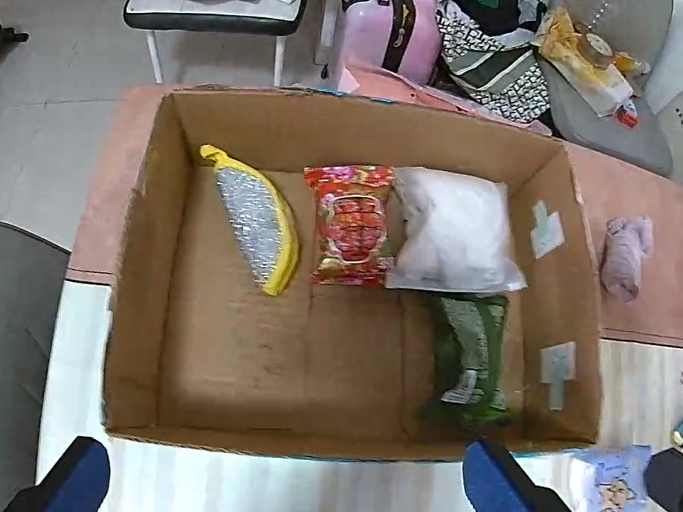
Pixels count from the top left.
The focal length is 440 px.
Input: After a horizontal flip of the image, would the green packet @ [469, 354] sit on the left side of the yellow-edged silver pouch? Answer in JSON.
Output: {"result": "yes"}
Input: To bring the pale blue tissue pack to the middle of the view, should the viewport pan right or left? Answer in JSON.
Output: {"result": "right"}
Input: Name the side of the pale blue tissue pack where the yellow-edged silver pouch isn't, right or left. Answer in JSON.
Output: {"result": "right"}
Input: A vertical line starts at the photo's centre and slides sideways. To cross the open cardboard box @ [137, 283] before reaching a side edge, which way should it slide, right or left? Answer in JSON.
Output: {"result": "left"}
